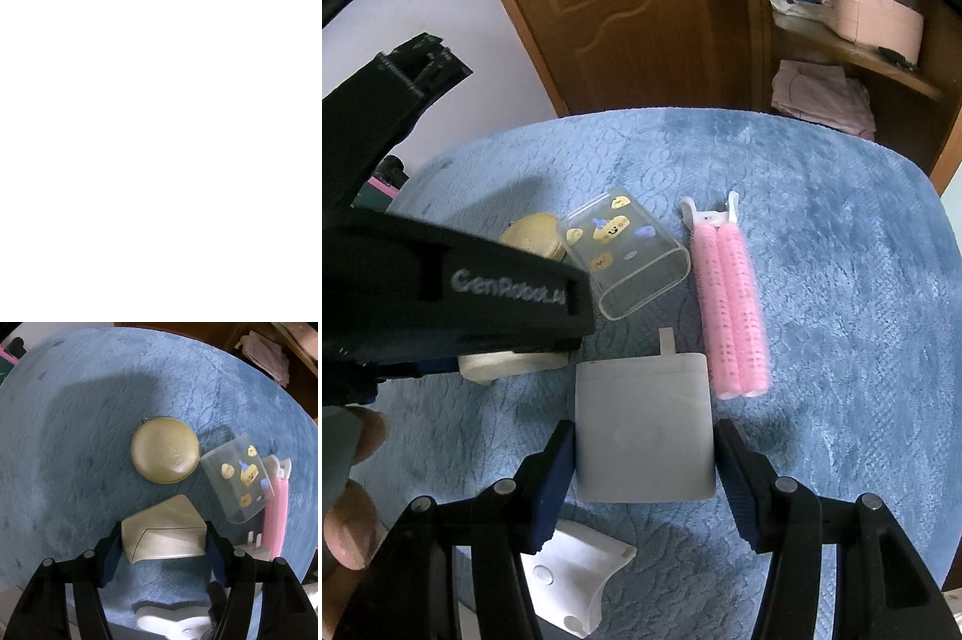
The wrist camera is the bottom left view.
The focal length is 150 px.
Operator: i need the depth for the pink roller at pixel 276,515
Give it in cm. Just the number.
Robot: 10.9
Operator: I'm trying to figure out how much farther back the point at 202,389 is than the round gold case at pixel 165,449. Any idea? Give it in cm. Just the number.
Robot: 2.3
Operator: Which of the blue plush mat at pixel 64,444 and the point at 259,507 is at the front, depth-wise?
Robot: point at 259,507
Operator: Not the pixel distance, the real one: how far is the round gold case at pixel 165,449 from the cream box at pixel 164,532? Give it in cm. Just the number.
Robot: 6.0
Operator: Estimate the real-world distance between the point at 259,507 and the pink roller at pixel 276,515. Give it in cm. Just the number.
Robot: 3.5
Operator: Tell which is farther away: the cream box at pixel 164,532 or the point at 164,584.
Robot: point at 164,584
